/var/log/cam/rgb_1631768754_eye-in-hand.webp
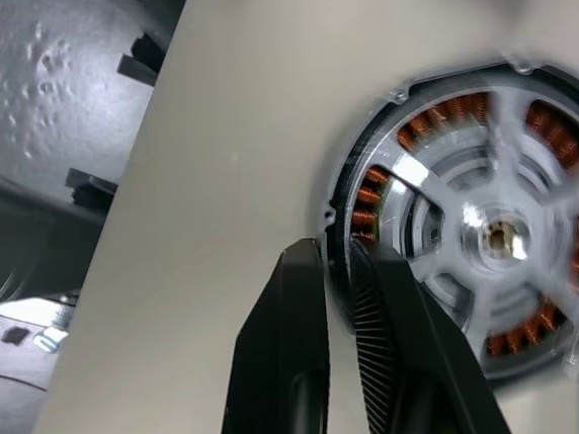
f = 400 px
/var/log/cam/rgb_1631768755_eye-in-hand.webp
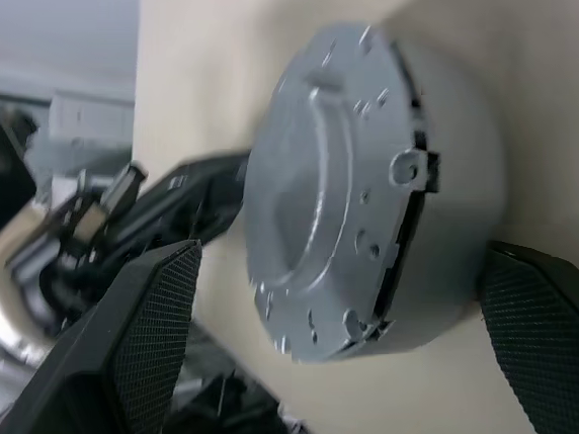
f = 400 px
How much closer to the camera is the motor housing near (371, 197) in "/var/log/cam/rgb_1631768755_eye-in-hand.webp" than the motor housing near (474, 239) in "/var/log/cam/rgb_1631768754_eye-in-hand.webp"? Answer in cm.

2.2 cm.

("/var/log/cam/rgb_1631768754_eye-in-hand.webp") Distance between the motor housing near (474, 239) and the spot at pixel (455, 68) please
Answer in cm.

5.8 cm.

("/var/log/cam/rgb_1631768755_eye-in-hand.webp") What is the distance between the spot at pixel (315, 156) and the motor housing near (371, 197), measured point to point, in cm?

1.9 cm.

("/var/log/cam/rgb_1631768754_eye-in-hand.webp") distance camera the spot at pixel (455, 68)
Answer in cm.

12.5 cm.

